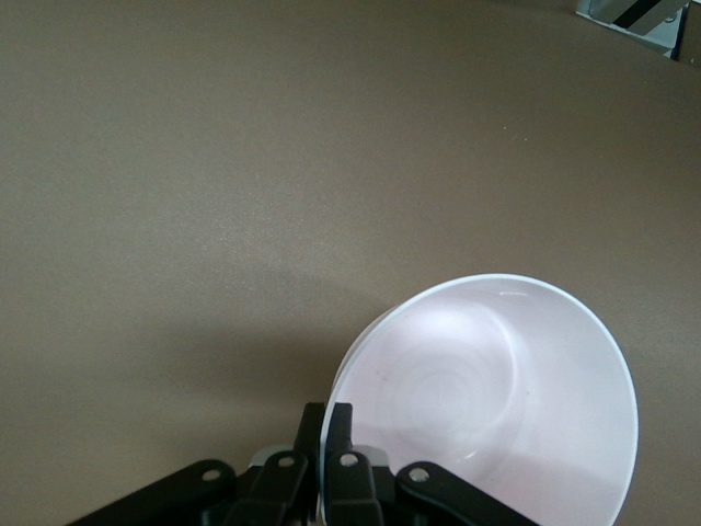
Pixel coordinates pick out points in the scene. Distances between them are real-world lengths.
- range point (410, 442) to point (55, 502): 17.4 centimetres
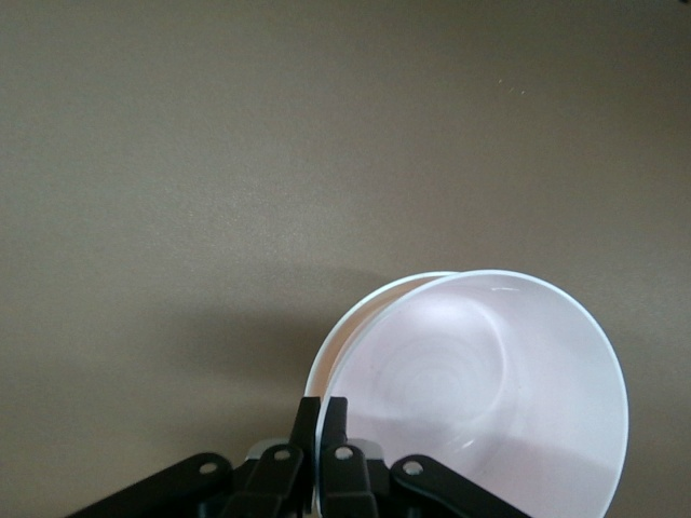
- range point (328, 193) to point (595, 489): 16.8 centimetres
